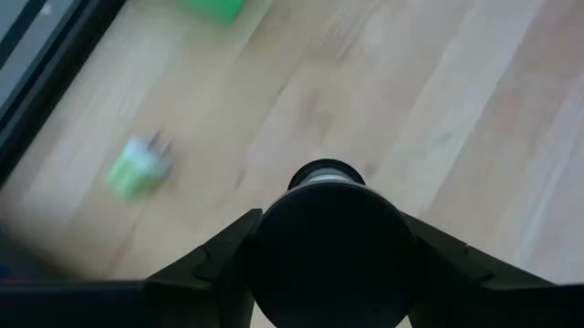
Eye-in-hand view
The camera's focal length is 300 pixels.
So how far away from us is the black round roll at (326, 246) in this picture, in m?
Approximately 0.077m.
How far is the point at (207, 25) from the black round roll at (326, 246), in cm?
My estimate is 22.8cm.
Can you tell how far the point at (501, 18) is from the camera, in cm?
22.7cm from the camera.
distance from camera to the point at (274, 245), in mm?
Close to 78mm.
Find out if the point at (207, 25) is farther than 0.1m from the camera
yes
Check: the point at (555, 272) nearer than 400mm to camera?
yes
